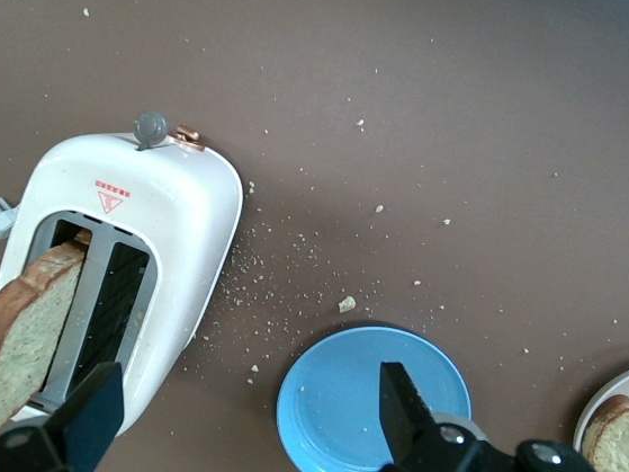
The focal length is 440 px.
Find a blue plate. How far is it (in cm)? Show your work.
Position in the image: (328, 404)
Edges: (282, 444), (442, 352)
Apparent size = sqrt((442 - 282)^2 + (444 - 352)^2) = 185 px
True size: about 19.3 cm
Depth = focal length * true size / apparent size = 440 * 19.3 / 185 = 45.9 cm
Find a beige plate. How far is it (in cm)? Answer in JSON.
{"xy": [618, 386], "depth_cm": 43.5}
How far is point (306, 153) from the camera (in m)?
0.431
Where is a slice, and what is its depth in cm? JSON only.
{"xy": [5, 358], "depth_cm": 24.1}
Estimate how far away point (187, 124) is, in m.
0.433
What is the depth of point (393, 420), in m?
0.129
